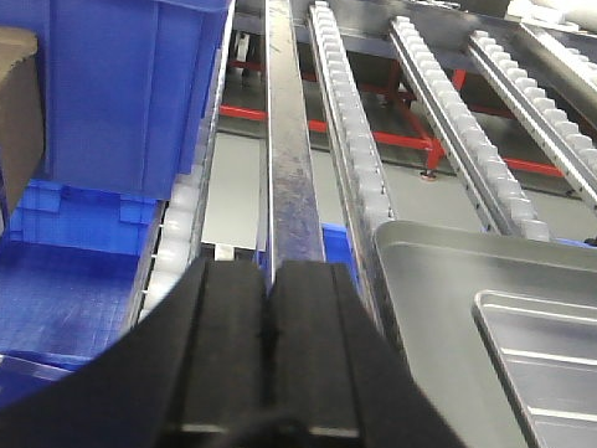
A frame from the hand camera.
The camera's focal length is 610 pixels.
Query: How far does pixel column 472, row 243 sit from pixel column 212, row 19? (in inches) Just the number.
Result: 10.5
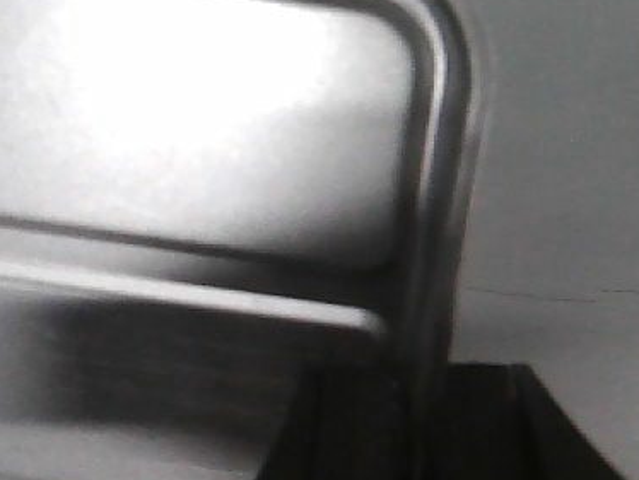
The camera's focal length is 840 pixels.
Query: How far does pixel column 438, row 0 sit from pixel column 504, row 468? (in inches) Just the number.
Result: 2.4
